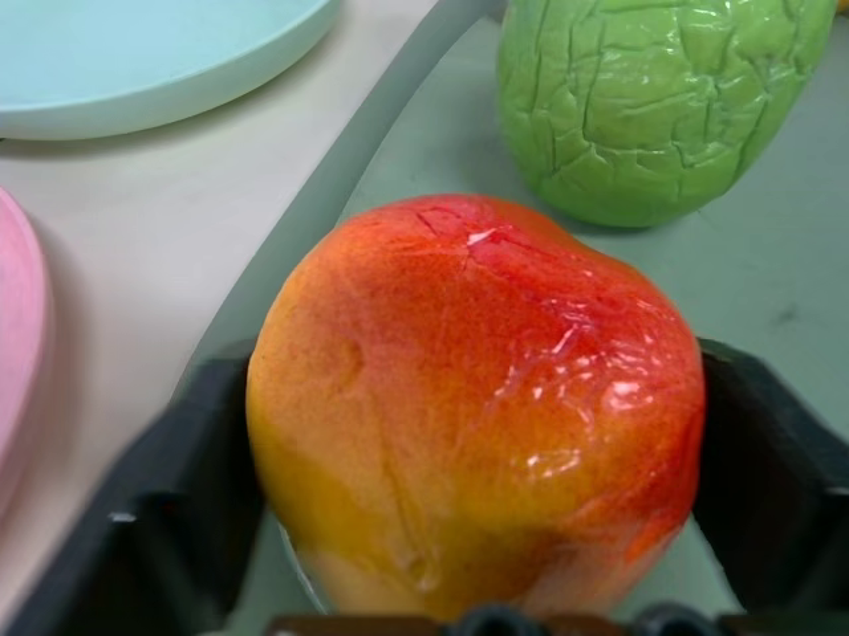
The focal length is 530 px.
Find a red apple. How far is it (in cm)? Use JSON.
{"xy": [475, 391], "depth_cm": 6.3}
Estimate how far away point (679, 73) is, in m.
0.100
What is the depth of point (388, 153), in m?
0.165
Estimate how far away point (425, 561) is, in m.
0.061
